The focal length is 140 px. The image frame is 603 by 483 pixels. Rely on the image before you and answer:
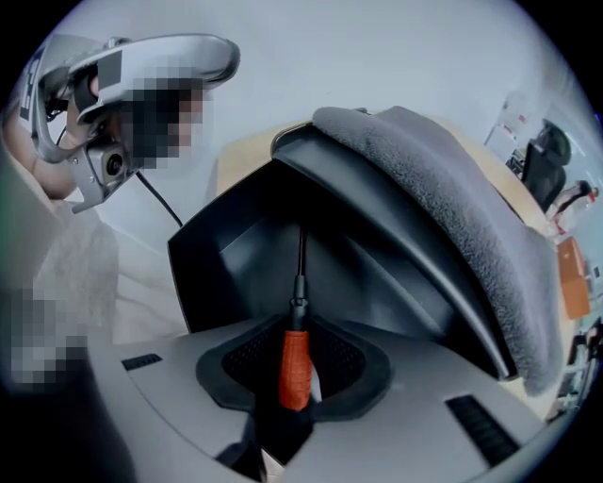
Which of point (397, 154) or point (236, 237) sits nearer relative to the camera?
point (397, 154)

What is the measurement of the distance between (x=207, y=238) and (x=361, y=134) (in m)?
0.164

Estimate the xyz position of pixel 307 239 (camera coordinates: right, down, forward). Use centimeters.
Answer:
(0.8, -0.5, 13.8)

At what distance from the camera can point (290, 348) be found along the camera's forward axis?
92 mm

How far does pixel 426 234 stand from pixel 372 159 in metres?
0.060

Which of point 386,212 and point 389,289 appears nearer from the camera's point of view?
point 386,212

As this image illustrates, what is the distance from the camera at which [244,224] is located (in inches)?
5.86

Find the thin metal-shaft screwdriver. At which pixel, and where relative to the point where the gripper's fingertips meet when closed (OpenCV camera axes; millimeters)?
(294, 369), offset (3, 41, -21)

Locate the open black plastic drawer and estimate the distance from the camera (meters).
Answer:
(246, 246), 0.147 meters

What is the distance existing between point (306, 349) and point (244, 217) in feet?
0.444

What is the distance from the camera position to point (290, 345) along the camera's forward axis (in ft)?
0.304

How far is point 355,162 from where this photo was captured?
93 millimetres

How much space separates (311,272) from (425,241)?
0.297ft

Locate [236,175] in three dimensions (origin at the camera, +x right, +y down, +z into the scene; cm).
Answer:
(-11.0, -11.8, 22.0)

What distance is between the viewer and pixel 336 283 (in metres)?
0.119

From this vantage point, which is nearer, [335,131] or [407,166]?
[407,166]

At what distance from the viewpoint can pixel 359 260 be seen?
121 mm

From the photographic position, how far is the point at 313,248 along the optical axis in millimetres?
134

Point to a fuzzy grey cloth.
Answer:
(453, 208)

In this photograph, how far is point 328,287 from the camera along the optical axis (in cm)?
11.9
